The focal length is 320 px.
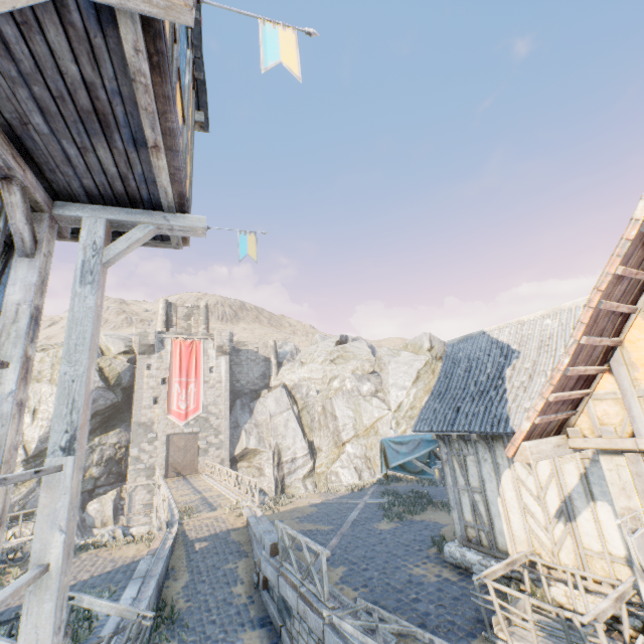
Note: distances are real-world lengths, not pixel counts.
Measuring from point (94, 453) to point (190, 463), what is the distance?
8353mm

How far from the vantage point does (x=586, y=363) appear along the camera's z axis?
158 inches

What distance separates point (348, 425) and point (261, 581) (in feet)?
76.3

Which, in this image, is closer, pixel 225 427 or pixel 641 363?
pixel 641 363

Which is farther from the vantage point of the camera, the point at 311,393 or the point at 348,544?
the point at 311,393

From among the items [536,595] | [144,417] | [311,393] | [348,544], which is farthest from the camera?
[311,393]

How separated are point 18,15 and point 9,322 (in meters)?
2.78

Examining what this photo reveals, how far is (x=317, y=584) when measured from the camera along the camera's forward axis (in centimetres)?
745

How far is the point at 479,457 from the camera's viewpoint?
8586 mm

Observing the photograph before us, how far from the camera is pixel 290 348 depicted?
45.0m

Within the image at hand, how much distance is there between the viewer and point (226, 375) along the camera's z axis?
3556 cm

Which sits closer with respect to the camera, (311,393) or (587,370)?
(587,370)

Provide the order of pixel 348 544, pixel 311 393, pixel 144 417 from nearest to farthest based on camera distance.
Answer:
1. pixel 348 544
2. pixel 144 417
3. pixel 311 393

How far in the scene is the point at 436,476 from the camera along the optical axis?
396 inches

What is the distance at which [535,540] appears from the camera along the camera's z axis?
7238mm

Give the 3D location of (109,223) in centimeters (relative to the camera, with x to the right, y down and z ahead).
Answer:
(-280, -129, 424)

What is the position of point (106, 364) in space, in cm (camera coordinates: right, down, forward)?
(-2206, 437, 3291)

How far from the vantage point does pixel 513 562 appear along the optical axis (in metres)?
6.29

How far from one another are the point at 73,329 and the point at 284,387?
118ft

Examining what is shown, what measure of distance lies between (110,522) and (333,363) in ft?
86.1

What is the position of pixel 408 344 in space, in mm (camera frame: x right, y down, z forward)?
(10161, 2674, 38031)

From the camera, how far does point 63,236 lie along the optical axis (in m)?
4.42

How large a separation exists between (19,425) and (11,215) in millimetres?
2259
